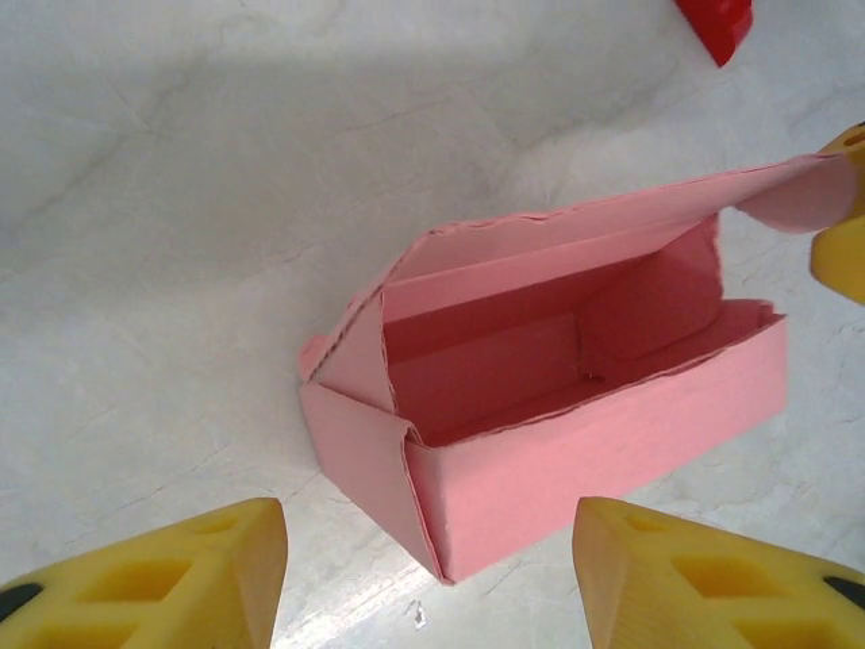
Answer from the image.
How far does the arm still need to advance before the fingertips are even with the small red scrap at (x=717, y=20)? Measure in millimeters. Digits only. 323
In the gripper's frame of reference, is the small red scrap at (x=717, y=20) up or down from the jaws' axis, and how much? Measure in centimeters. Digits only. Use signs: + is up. 10.1
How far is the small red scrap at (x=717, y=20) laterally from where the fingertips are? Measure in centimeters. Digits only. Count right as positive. 18.9
